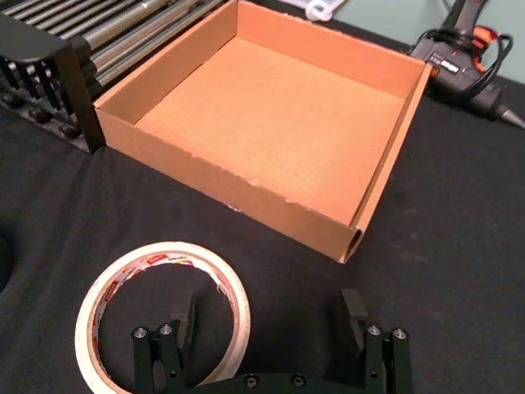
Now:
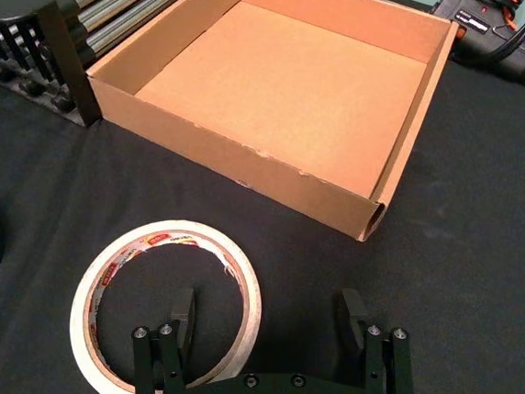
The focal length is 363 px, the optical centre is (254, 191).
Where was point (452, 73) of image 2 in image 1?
[427, 109]
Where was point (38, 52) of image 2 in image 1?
[48, 82]
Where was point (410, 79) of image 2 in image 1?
[390, 113]
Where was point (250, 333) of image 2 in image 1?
[239, 347]
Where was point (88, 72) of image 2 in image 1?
[95, 103]
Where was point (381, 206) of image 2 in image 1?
[358, 232]
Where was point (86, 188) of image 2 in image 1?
[90, 211]
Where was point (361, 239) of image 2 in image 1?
[341, 261]
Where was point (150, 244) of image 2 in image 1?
[149, 264]
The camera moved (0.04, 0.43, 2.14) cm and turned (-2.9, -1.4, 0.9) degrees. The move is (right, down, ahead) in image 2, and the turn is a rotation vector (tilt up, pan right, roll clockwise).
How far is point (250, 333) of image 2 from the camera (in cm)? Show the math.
In image 1: (239, 347)
Lens distortion: small
With the camera's turn undone = (239, 347) rotated by (2.9, 1.4, -0.9) degrees = (250, 326)
Parallax in y = 326 - 333 = -7 px, too small to triangulate
Depth ≈ 17.1 cm
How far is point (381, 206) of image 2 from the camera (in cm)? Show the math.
In image 1: (358, 232)
Lens distortion: small
With the camera's turn undone = (358, 232) rotated by (2.9, 1.4, -0.9) degrees = (368, 212)
Parallax in x = 368 - 381 = -13 px
Pixels from centre = 368 - 254 = 114 px
Depth = (focal length × move right - pixels from centre × move ahead) / parallax = (363 × 0.04 - 114 × 2.14) / (-13) = (14.52 - 243.96) / (-13) = -229.44 / (-13) = 17.6 cm
